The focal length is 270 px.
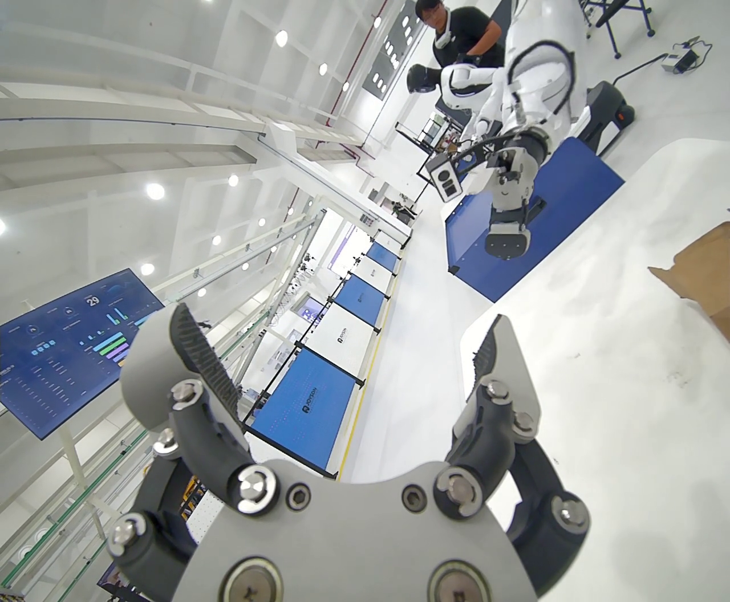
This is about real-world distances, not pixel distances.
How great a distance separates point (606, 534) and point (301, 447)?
3.089 m

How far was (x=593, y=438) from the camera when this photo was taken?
1.025ft

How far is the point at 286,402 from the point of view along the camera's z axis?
10.446ft

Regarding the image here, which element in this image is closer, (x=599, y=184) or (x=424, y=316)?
(x=599, y=184)

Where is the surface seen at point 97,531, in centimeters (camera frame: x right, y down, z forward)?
(-540.3, 465.4, 506.9)

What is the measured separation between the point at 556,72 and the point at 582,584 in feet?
1.967

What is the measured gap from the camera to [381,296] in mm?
5877

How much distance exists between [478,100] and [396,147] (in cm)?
648.8

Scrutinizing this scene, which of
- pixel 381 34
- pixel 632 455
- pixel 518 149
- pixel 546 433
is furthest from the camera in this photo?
pixel 381 34

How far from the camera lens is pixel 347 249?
725.5cm

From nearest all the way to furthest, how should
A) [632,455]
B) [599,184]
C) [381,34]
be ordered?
[632,455] → [599,184] → [381,34]

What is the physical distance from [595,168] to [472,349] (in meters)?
0.480

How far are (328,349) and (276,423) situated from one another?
4.713ft

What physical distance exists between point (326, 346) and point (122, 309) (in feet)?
8.221

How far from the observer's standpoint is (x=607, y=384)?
13.22 inches

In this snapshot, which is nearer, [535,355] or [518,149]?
[518,149]

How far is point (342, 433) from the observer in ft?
10.894

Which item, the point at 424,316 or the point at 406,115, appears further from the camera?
the point at 406,115

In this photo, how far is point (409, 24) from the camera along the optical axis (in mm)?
6713

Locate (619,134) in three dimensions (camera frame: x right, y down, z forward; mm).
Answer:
(1867, -1232, 1756)

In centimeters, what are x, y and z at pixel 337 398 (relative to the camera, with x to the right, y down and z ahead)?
(-23.1, 119.3, 362.2)

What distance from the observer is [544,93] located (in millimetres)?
349

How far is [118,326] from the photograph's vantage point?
2.620 meters
